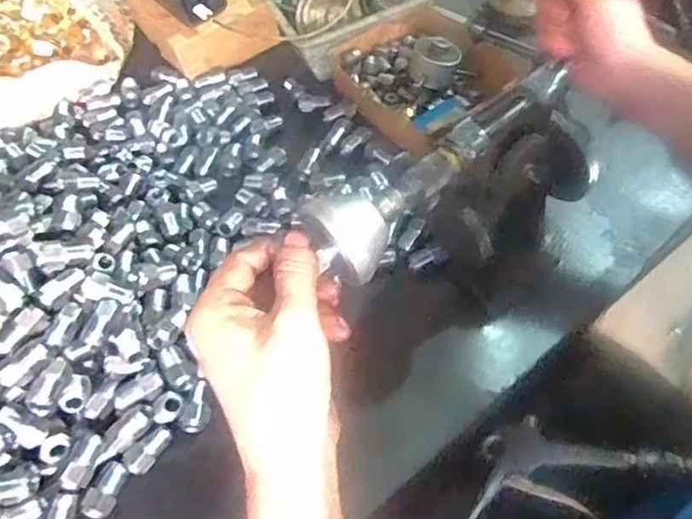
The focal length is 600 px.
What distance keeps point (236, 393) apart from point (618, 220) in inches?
15.30

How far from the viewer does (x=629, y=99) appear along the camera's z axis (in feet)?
1.298

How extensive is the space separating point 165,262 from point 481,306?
10.08 inches

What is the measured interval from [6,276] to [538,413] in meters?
0.443

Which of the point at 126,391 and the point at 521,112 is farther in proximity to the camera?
the point at 126,391

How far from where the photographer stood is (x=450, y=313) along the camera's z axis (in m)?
0.493

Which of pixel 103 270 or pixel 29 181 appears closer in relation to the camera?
pixel 103 270

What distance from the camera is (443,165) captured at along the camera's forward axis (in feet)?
1.135

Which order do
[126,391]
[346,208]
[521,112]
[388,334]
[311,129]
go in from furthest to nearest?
[311,129] → [388,334] → [126,391] → [521,112] → [346,208]

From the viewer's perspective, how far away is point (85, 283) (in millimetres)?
455

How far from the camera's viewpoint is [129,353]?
445mm

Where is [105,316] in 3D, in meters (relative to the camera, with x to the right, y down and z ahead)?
(-0.166, 0.038, 0.445)

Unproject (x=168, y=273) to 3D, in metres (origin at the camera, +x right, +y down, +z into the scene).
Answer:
(-0.135, 0.009, 0.482)

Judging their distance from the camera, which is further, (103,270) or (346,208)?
(103,270)

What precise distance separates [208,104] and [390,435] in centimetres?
39.0

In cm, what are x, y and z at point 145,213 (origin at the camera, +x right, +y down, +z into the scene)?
(-17.4, -4.2, 54.8)

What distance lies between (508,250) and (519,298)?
41 millimetres

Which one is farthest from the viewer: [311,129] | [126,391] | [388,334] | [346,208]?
[311,129]

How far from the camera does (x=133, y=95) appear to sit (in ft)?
2.156

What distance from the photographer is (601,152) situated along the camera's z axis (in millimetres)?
545

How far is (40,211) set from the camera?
50.1 centimetres

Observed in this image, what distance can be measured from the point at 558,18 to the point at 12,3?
65.7 centimetres

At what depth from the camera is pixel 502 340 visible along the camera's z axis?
47.0cm
